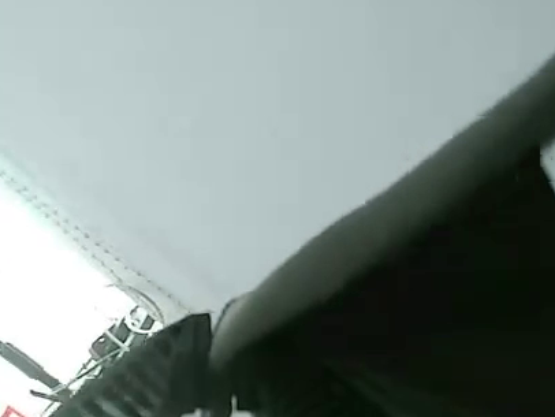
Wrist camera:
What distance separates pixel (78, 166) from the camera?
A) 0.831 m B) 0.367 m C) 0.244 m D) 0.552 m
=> D
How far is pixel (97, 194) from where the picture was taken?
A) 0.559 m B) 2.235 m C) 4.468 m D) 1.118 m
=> A
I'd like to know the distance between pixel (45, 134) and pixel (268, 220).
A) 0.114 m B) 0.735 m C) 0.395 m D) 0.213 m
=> D
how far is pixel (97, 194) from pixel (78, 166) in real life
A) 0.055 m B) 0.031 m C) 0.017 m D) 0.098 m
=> B
